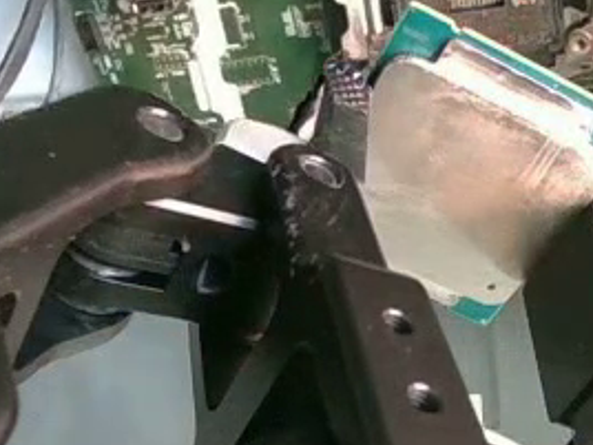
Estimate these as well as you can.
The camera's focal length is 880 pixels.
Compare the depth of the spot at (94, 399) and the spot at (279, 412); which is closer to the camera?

It's the spot at (279, 412).

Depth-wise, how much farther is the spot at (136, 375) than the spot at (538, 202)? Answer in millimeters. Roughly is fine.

About 172 mm.

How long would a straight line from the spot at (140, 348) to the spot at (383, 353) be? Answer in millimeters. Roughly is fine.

Somewhere around 260 mm.

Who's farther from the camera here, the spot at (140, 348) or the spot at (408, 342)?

The farther one is the spot at (140, 348).

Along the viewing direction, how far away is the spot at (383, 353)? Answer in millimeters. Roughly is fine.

Its depth is about 81 mm.

